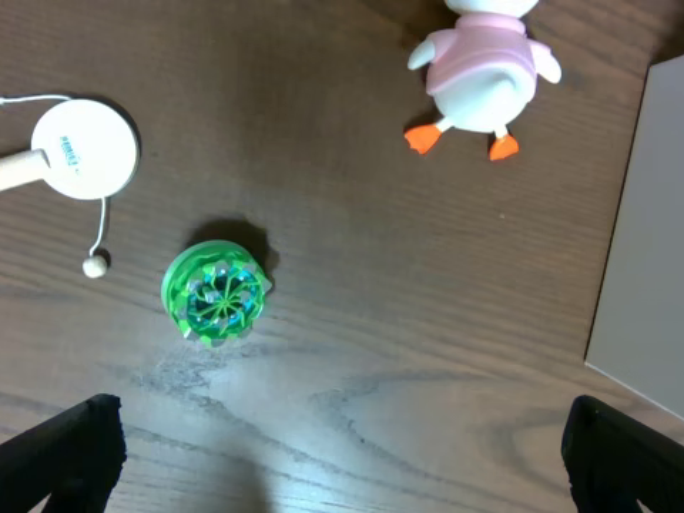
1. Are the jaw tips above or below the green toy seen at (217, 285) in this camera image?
Below
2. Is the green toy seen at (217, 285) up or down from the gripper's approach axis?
Down
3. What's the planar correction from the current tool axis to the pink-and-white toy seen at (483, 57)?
0.069 metres right; 0.061 metres up
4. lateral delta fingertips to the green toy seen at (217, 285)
0.059 metres left
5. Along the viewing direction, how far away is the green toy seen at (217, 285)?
~0.229 metres
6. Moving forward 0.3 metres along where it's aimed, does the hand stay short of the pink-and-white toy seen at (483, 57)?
No
